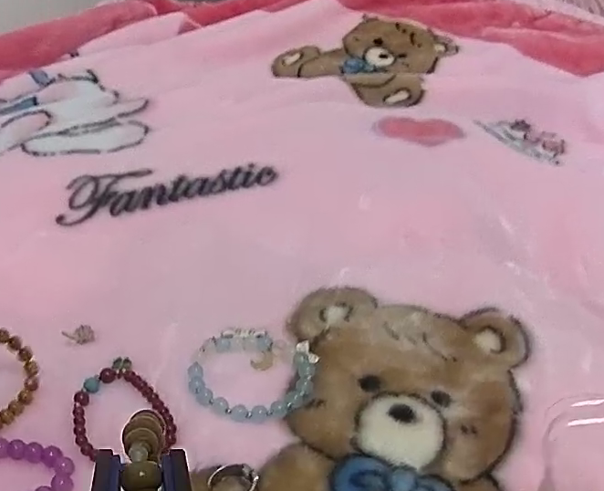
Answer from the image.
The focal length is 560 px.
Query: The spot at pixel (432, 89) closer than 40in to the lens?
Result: yep
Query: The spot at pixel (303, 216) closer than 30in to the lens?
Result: yep
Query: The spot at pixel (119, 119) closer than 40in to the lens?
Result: yep
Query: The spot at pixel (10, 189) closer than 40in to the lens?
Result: yep
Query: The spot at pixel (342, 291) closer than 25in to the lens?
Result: yep
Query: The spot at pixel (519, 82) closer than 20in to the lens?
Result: nope
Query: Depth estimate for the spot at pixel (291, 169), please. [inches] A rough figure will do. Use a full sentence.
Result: The distance between the lens and the spot at pixel (291, 169) is 17in.
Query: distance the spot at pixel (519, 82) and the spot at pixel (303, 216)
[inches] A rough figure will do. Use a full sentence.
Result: A string stretched from the spot at pixel (519, 82) to the spot at pixel (303, 216) would measure 15in.
